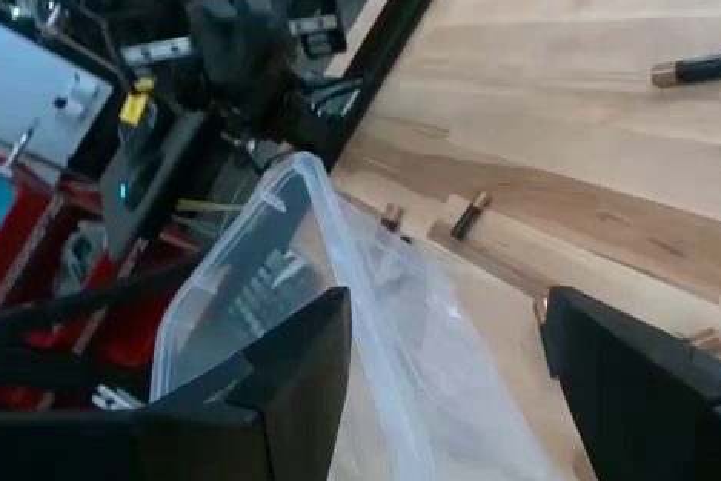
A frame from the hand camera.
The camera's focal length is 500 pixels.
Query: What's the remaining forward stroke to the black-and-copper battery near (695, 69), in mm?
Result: Approx. 222 millimeters
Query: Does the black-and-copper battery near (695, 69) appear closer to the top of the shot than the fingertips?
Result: Yes
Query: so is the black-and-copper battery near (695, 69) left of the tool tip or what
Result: No
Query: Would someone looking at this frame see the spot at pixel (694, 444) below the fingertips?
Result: Yes
